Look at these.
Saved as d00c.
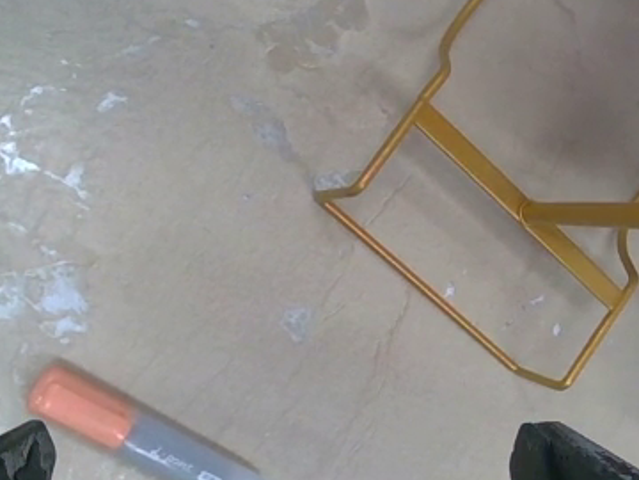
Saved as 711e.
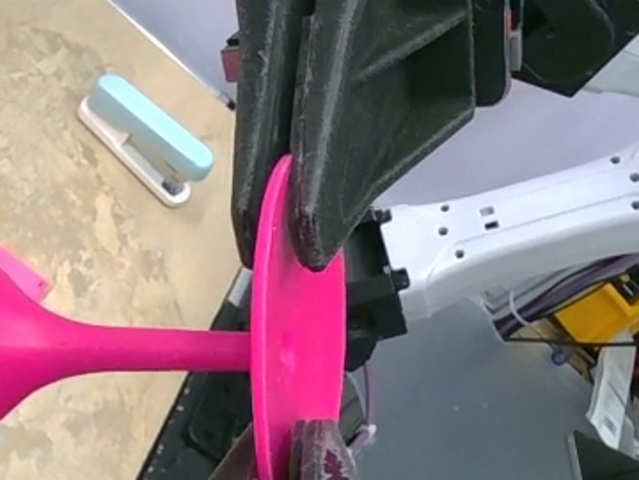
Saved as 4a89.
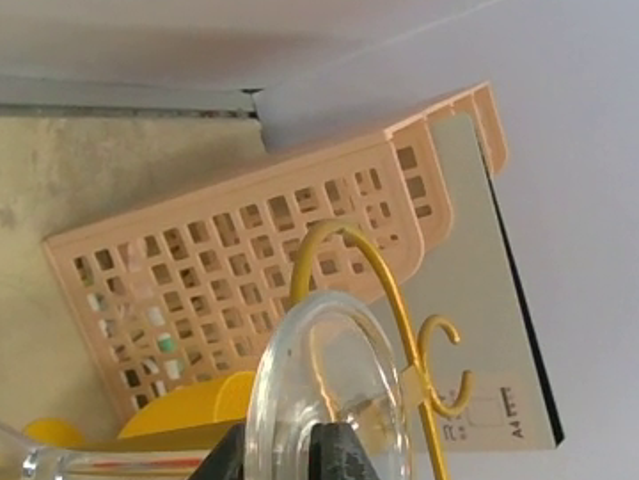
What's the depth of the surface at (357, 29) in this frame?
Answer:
approx. 76.3 centimeters
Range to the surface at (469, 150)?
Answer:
approx. 51.4 centimeters
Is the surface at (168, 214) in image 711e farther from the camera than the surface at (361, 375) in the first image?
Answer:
yep
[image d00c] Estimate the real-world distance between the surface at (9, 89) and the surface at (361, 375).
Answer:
approx. 21.1 centimeters
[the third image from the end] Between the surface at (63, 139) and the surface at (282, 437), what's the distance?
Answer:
approx. 17.5 centimeters
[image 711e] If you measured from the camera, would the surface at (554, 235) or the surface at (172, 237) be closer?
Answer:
the surface at (554, 235)
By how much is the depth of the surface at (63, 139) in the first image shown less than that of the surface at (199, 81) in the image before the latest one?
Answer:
39.4 centimeters
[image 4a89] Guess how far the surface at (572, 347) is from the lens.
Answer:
approx. 82.3 centimeters
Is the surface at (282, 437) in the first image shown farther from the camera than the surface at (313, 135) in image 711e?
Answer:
yep
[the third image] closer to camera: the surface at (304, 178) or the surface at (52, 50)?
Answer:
the surface at (304, 178)
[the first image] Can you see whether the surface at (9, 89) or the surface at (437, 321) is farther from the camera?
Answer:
the surface at (437, 321)
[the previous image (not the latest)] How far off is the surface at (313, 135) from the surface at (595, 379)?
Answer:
approx. 85.4 centimeters
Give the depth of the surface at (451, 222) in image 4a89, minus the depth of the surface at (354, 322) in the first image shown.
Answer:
13.7 centimeters
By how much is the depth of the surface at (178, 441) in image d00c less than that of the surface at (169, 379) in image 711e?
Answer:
16.5 centimeters
